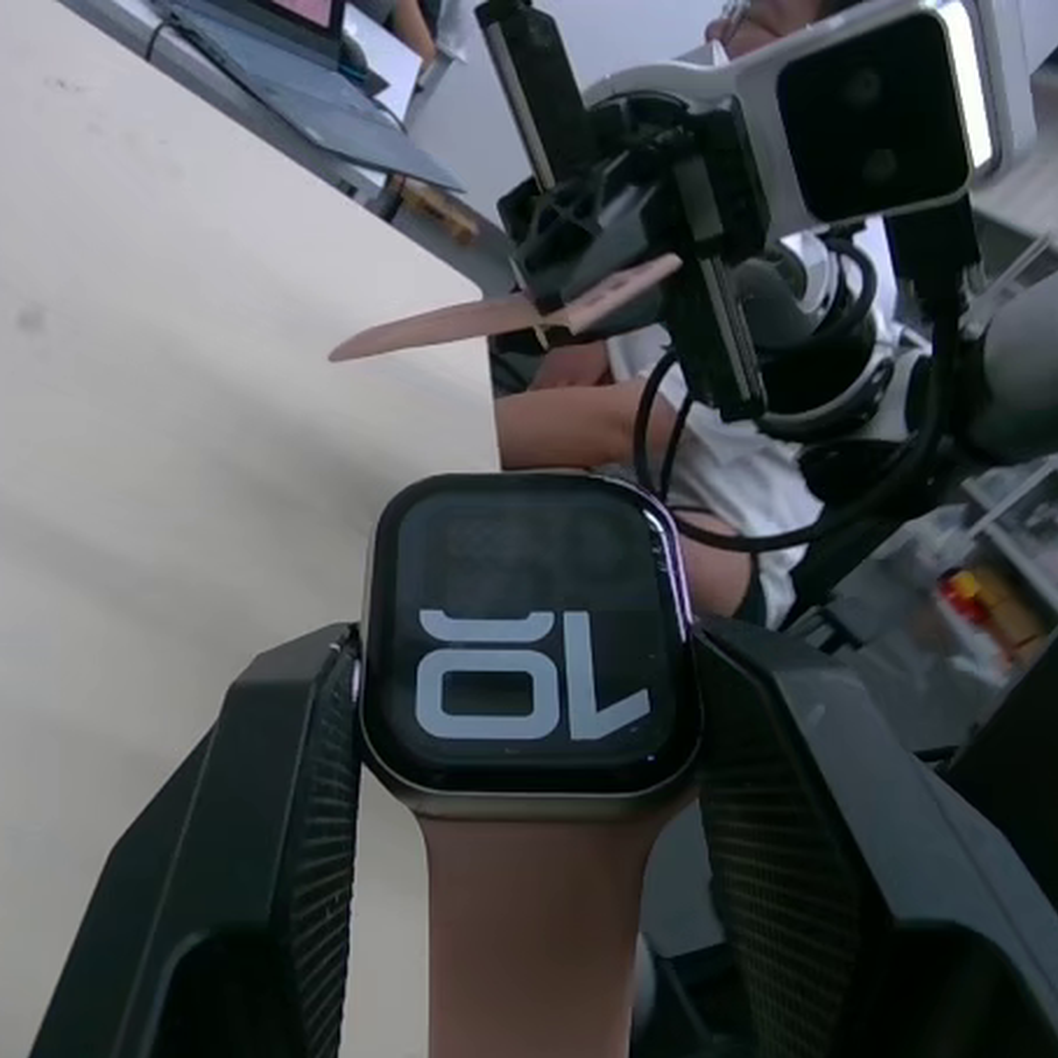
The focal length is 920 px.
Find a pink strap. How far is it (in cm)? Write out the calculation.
Pixel: (532, 898)
Endpoints: (432, 970), (633, 966)
Apparent size = sqrt((633 - 432)**2 + (970 - 966)**2) = 201 px
Physical size ~ 2.1 cm
Distance = focal length * physical size / apparent size = 920 * 2.1 / 201 = 9.6 cm
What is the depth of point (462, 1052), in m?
0.10
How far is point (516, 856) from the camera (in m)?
0.09
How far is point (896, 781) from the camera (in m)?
0.07
